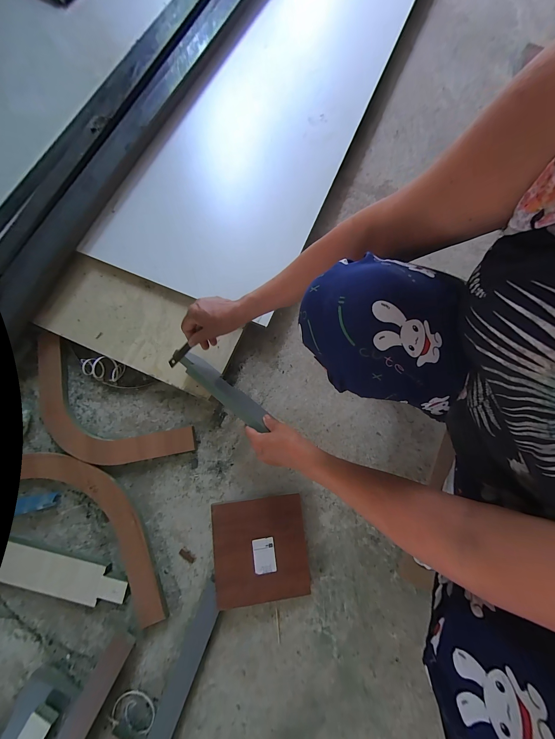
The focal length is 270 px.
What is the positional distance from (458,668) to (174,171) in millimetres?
918

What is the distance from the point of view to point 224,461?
57.4 cm

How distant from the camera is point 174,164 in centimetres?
64.4

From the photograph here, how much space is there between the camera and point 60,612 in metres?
0.509

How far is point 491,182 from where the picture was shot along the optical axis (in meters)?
0.204

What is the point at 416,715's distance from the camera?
0.473 meters

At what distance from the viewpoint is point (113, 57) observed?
0.698 metres

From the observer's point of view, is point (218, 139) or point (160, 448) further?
point (218, 139)

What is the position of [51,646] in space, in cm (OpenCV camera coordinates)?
(-40.8, 50.2, 49.4)

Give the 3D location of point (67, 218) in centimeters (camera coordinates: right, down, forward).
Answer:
(-44.9, -32.3, 58.5)

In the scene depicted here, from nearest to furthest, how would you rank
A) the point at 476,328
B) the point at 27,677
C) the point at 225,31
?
the point at 476,328 < the point at 27,677 < the point at 225,31

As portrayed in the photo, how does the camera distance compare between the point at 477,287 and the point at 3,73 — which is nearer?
the point at 477,287

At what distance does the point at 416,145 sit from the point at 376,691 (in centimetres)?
117.5

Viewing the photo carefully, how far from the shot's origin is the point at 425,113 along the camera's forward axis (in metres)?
0.720

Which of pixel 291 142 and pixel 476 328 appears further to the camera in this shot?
pixel 291 142

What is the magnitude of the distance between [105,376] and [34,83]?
2.527 feet

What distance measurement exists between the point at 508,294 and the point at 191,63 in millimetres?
946

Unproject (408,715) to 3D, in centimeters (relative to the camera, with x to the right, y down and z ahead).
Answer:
(22.7, 60.0, 47.3)

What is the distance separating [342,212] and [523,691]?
2.592 ft

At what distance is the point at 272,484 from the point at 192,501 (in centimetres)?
16.6

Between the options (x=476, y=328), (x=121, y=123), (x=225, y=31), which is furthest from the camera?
(x=225, y=31)

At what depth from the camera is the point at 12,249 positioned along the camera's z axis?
55.5 cm

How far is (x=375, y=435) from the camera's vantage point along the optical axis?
1.920ft
